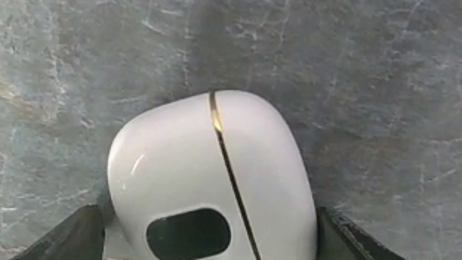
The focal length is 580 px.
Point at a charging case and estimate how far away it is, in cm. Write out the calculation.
Location: (209, 185)
Endpoints: (124, 233), (306, 172)
Span in the image = √((306 − 124)² + (233 − 172)²) = 192 px
True span ≈ 4.5 cm
Depth = focal length × true span / span in the image = 580 × 4.5 / 192 = 13.6 cm
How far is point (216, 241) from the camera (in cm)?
13.3
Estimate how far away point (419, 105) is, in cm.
14.2
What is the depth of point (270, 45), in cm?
13.7
